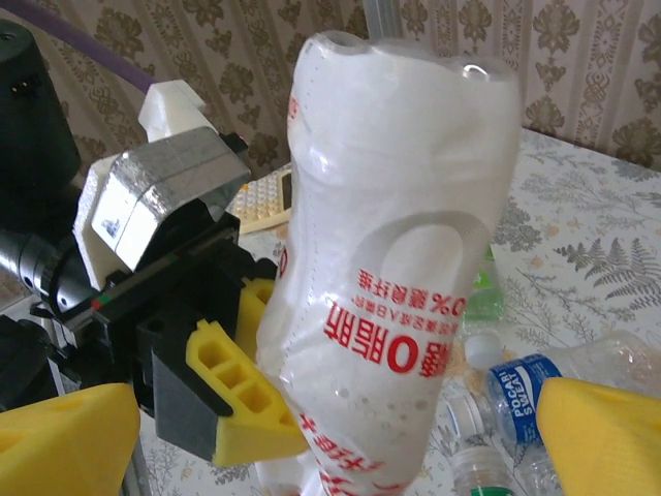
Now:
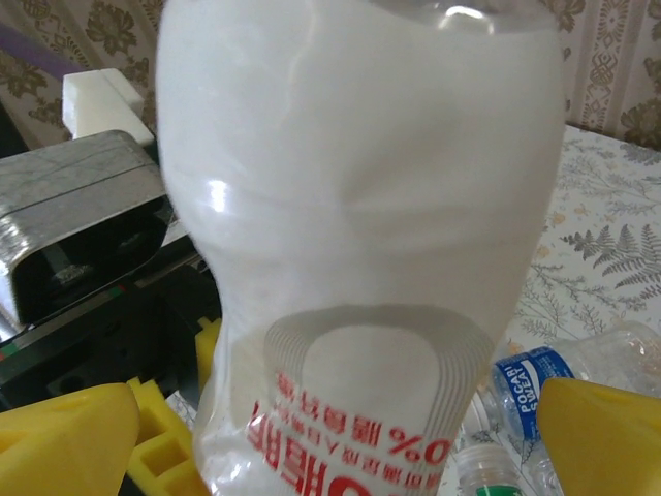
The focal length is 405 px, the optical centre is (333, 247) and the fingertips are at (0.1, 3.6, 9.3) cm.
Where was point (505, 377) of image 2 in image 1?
[499, 382]
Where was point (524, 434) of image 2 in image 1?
[517, 438]
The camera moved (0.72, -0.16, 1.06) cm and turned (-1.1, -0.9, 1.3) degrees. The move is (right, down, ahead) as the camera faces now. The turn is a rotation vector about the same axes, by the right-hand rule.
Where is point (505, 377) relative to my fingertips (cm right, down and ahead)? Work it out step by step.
Match in image 1: (499, 382)
Lens distortion: small
Corrected for the turn = (499, 382) rotated by (1.1, 0.9, -1.3) degrees = (508, 370)
Shift in y = 370 - 377 = -7 px, too small to triangulate
Estimated depth ≈ 30.7 cm
Right of the camera ≈ 13.2 cm
Down from the camera ≈ 10.0 cm
Offset = (right, down, depth) - fingertips = (13.2, 10.0, 30.7) - (0.1, 3.6, 9.3) = (13.1, 6.4, 21.4) cm
Would closing now pinch that exact spot? no
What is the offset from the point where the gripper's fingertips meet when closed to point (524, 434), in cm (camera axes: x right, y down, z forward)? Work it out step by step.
Match in image 1: (517, 438)
Lens distortion: small
Corrected for the turn = (517, 438) rotated by (1.1, 0.9, -1.3) degrees = (527, 426)
Shift in y = 426 - 434 = -8 px, too small to triangulate
Estimated depth ≈ 29.5 cm
Right of the camera ≈ 14.1 cm
Down from the camera ≈ 13.8 cm
Offset = (right, down, depth) - fingertips = (14.1, 13.8, 29.5) - (0.1, 3.6, 9.3) = (14.0, 10.2, 20.2) cm
Would closing now pinch that exact spot? no
